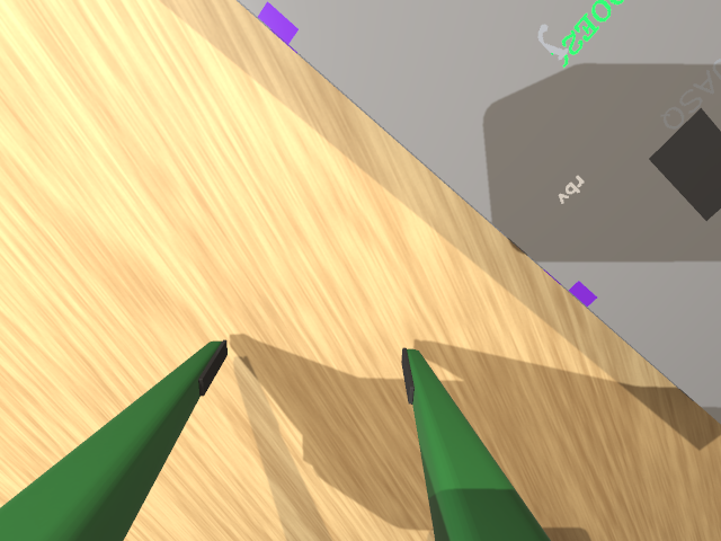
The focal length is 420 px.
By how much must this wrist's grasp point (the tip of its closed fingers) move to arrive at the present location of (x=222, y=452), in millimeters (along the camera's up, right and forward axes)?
(-39, -34, 22)

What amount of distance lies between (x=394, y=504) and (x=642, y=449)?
0.089m

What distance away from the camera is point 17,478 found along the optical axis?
0.142 metres

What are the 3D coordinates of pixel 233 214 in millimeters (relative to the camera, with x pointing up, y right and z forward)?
(15, -34, 111)

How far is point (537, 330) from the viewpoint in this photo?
0.127 metres

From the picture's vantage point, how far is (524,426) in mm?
140

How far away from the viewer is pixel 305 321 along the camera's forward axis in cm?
12.4

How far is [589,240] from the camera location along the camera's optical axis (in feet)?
0.330

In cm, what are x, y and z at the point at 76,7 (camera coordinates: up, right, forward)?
(5.9, -6.4, 9.4)

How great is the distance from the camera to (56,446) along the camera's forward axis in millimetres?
138

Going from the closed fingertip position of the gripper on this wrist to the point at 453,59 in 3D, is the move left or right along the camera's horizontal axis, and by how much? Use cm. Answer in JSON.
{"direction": "right", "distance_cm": 3.2}

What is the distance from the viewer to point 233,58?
9.8 cm

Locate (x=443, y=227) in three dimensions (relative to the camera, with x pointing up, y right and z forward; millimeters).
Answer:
(12, 23, 114)

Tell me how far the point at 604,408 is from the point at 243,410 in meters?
0.119

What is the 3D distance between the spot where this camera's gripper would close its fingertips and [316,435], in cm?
3.8

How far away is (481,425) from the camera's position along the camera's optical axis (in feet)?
0.457

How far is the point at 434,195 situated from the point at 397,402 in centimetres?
6.8

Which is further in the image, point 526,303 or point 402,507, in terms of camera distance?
point 402,507

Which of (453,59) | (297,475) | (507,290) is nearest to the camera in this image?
(453,59)

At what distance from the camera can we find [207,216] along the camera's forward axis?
111mm

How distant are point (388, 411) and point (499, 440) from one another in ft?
0.133

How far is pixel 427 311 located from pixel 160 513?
0.121m

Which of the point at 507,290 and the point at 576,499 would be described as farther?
the point at 576,499

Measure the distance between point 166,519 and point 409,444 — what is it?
9.3 centimetres

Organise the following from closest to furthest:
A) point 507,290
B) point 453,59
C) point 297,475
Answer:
point 453,59 < point 507,290 < point 297,475
